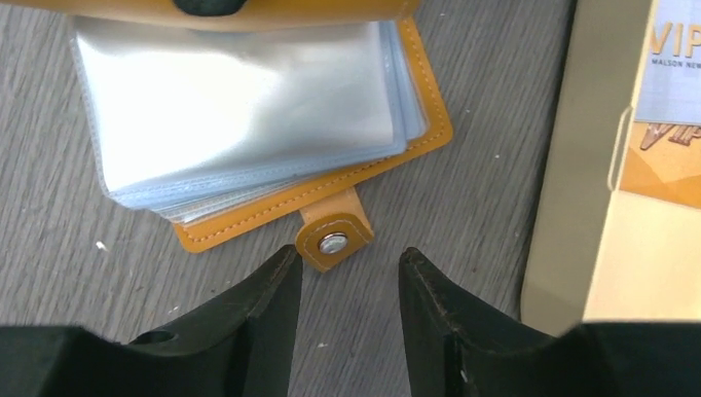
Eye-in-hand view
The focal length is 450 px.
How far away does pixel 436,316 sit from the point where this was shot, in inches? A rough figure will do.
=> The distance from the camera to pixel 436,316 is 3 in.
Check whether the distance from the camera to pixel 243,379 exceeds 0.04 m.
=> yes
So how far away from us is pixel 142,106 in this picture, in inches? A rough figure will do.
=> The z-distance from the camera to pixel 142,106 is 5 in.
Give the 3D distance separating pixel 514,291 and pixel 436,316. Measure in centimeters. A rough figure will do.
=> A string stretched from pixel 514,291 to pixel 436,316 would measure 11 cm.
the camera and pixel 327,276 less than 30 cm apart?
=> yes
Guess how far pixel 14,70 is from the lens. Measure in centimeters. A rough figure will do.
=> Pixel 14,70 lies at roughly 14 cm from the camera.
